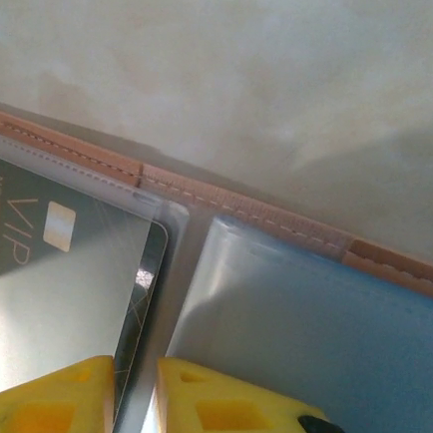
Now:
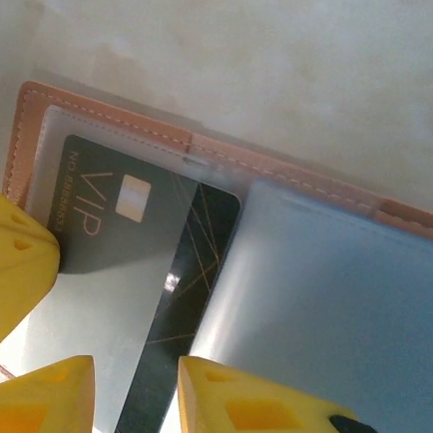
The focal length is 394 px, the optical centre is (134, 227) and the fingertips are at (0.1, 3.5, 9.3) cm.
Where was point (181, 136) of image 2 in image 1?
[130, 167]
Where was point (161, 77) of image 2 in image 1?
[108, 104]
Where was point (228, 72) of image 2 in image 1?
[178, 96]
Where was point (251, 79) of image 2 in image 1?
[203, 103]
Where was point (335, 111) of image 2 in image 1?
[297, 135]
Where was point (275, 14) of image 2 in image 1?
[223, 31]
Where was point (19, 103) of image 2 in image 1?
out of view
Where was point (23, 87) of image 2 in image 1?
out of view
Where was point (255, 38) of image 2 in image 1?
[204, 58]
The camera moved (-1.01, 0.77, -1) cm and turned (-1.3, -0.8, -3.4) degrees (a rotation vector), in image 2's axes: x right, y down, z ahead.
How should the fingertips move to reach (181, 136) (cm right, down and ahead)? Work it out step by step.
Match in image 1: (130, 167)
Lens distortion: small
With the camera's turn undone = (130, 167) rotated by (1.3, 0.8, 3.4) degrees = (139, 158)
Disparity in x = 139 - 181 = -42 px
Pixels from centre = 139 - 134 = 5 px
Depth = (focal length * move right - pixels from centre * move ahead) / disparity = (394 * (-1.01) - 5 * (-1)) / (-42) = (-397.94 - (-5)) / (-42) = -392.94 / (-42) = 9.4 cm
Right of the camera = (x - centre x) * depth / focal length = (181 - 134) * 9.4 / 394 = 1.1 cm
Down from the camera = (y - centre y) * depth / focal length = (136 - 227) * 9.4 / 394 = -2.2 cm
Offset = (right, down, depth) - fingertips = (1.1, -2.2, 9.4) - (0.1, 3.5, 9.3) = (1.0, -5.7, 0.1) cm
Between the fingers? no
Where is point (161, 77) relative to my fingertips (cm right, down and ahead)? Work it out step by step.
Match in image 1: (108, 104)
Lens distortion: small
With the camera's turn undone = (108, 104) rotated by (1.3, 0.8, 3.4) degrees = (121, 93)
Disparity in x = 121 - 161 = -40 px
Pixels from centre = 121 - 134 = -13 px
Depth = (focal length * move right - pixels from centre * move ahead) / disparity = (394 * (-1.01) - (-13) * (-1)) / (-40) = (-397.94 - 13) / (-40) = -410.94 / (-40) = 10.3 cm
Right of the camera = (x - centre x) * depth / focal length = (161 - 134) * 10.3 / 394 = 0.7 cm
Down from the camera = (y - centre y) * depth / focal length = (77 - 227) * 10.3 / 394 = -3.9 cm
Offset = (right, down, depth) - fingertips = (0.7, -3.9, 10.3) - (0.1, 3.5, 9.3) = (0.6, -7.4, 1.0) cm
Between the fingers? no
